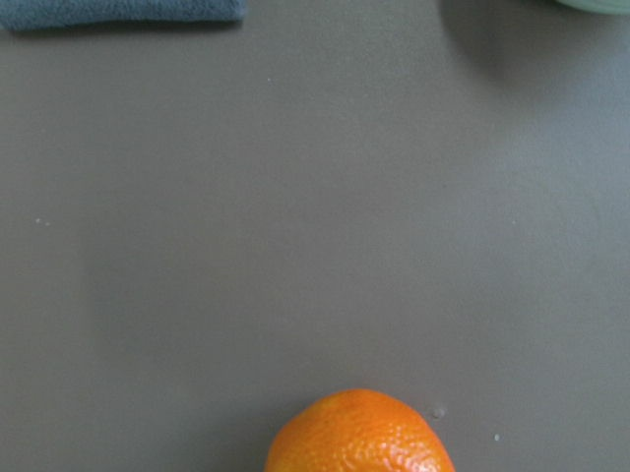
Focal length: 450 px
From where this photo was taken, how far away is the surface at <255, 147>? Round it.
~22cm
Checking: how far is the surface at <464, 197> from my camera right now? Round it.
~21cm
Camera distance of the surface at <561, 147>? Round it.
~21cm
